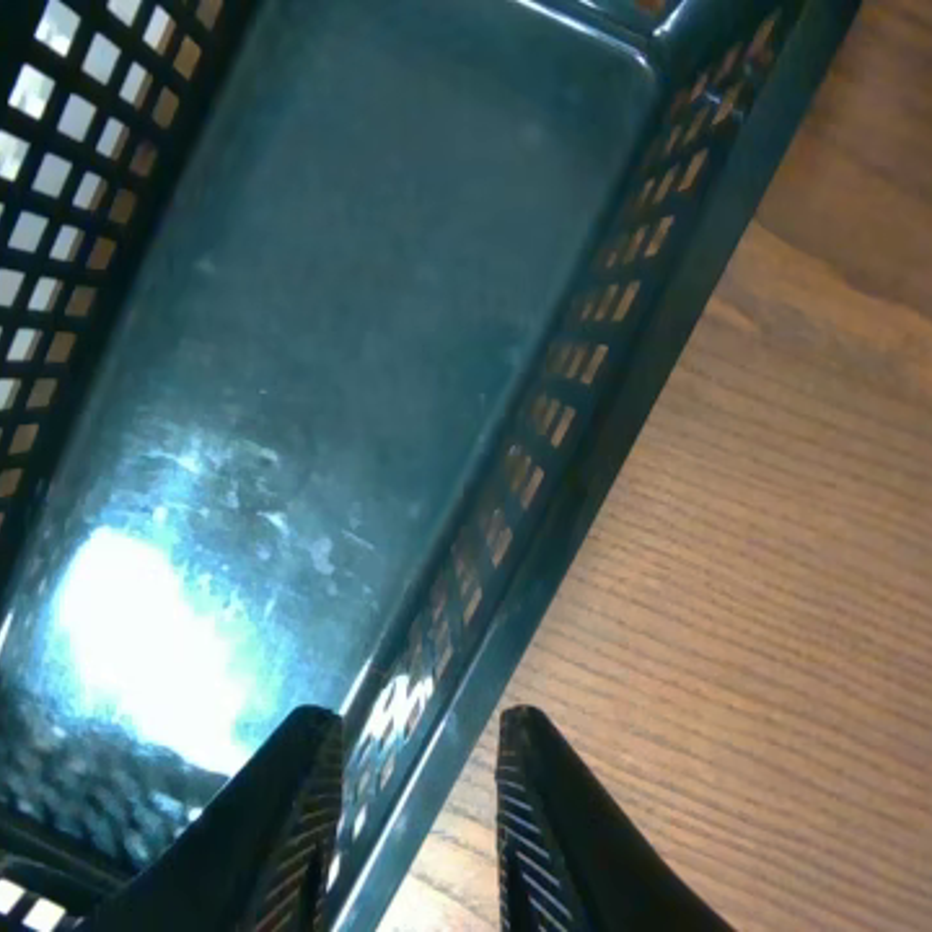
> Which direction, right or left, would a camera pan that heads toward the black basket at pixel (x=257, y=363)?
left
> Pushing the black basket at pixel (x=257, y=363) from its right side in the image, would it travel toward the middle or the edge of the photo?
the edge
